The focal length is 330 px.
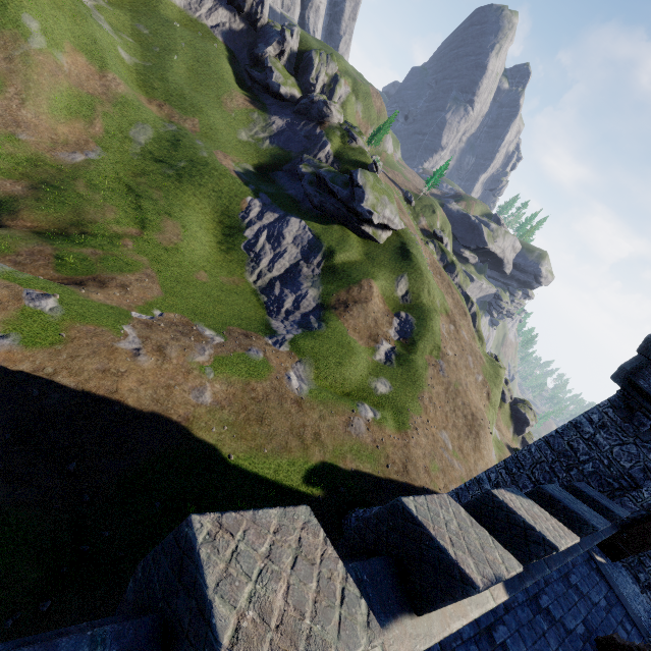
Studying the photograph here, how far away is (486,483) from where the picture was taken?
15.3 m

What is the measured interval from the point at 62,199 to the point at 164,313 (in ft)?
52.8

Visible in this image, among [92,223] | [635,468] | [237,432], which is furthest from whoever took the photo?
[92,223]

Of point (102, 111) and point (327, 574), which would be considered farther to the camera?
point (102, 111)

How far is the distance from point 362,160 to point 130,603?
62.3m

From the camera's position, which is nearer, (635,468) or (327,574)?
(327,574)

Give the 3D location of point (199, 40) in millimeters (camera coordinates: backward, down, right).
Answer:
(-55101, -48230, -21306)

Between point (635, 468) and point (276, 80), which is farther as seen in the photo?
point (276, 80)

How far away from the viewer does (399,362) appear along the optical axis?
36.4m

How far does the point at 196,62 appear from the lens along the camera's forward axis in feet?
174

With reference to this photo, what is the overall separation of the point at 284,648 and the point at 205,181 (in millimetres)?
46505

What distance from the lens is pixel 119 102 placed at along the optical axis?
39.4m

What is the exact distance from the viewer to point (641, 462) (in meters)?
11.4

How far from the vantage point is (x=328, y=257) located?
4284 cm

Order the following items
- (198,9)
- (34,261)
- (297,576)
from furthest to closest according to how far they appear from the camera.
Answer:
(198,9)
(34,261)
(297,576)

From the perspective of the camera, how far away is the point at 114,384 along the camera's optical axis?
16952 millimetres

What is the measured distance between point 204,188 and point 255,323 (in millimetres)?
20731

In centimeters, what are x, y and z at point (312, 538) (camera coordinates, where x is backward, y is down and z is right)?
(-317, 207, -12)

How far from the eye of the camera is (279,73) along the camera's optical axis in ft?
193

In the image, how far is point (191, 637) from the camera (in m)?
2.24

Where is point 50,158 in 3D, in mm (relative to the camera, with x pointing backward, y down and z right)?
(-31787, -16286, -26803)

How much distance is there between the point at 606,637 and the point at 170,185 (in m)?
46.3

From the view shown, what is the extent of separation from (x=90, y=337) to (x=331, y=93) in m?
67.3
